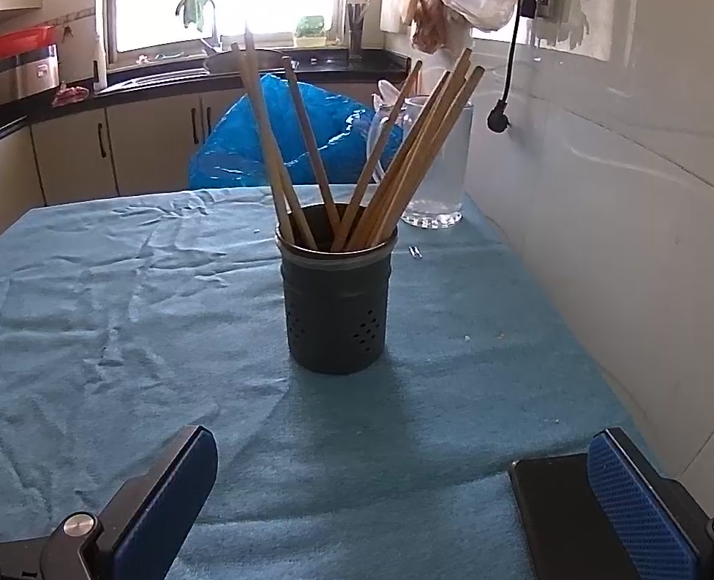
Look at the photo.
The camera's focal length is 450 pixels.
What's the camera-distance offset of point <523, 32> beyond point <394, 521>, in cm? Answer in a sentence. Answer: The gap is 38.0 cm.
which is nearer, point <529, 1> or point <647, 159>
Answer in a sentence. Answer: Point <647, 159> is nearer.
Distance between point <46, 390> and point <467, 380> please
[cm] Tell me briefly. Answer: approx 32.9 cm
